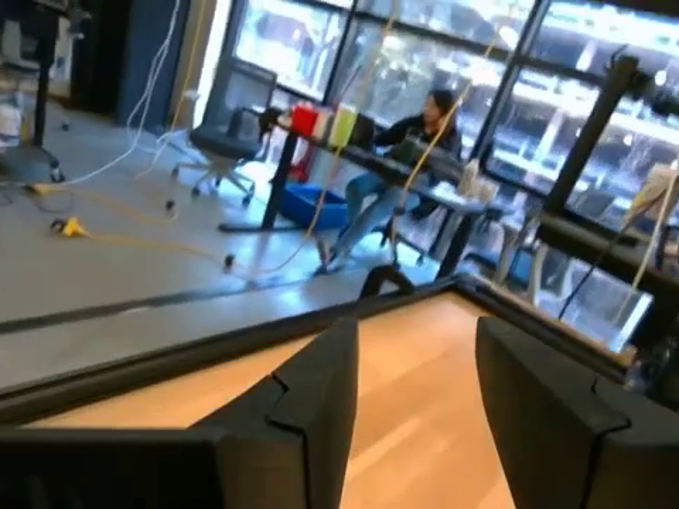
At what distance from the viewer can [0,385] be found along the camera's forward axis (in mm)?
1423

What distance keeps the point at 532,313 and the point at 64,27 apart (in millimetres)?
3185

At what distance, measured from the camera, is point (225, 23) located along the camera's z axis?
417.9 centimetres

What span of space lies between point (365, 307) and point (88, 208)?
264.5 centimetres

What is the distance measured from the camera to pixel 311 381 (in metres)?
0.072

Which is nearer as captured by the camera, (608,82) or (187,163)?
(608,82)

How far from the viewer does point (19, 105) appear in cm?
298.5

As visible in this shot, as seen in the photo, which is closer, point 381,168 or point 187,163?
point 381,168

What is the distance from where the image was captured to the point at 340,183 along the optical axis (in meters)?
3.664

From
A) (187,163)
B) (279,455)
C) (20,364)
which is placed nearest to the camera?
(279,455)

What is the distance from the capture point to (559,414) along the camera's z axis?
2.57 inches

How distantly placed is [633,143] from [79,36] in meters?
4.552

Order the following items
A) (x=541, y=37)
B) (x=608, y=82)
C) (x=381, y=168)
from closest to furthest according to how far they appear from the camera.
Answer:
(x=608, y=82) < (x=381, y=168) < (x=541, y=37)

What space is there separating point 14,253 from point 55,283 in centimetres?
28.5

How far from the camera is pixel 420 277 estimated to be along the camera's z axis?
3.426m

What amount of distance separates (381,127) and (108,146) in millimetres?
2531

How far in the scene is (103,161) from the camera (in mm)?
3554

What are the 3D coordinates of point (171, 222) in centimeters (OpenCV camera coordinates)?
(-105.9, -20.2, 297.0)

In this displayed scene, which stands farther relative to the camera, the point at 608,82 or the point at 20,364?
the point at 20,364

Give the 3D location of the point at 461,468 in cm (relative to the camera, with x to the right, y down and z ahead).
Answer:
(11.0, 19.3, 40.3)

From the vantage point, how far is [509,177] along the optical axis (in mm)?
3372

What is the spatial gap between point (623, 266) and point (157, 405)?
3.206 feet

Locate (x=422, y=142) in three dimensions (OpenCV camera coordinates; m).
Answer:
(0.466, -0.629, 2.548)
